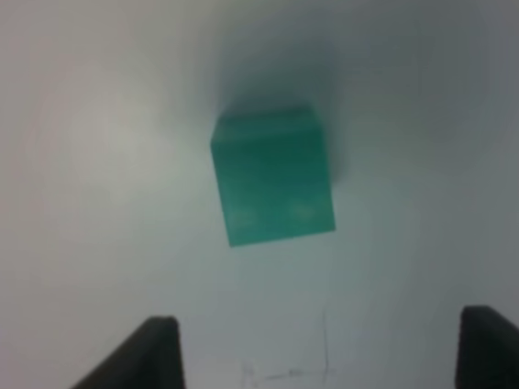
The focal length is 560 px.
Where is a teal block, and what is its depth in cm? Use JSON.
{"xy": [270, 158], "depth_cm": 19.7}
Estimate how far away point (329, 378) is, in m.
0.272
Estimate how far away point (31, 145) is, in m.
0.228
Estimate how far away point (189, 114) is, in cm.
22.9
